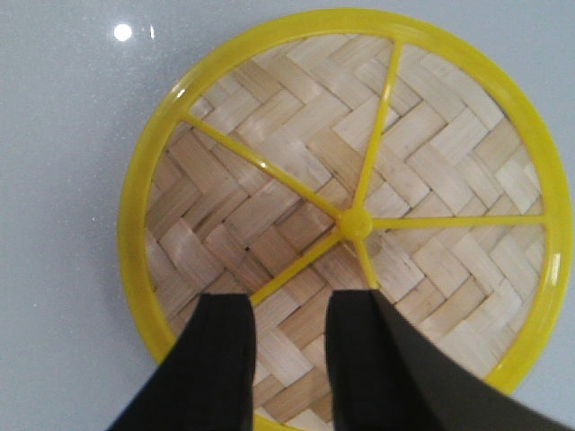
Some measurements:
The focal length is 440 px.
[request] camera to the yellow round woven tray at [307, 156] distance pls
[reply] ~7.9 inches
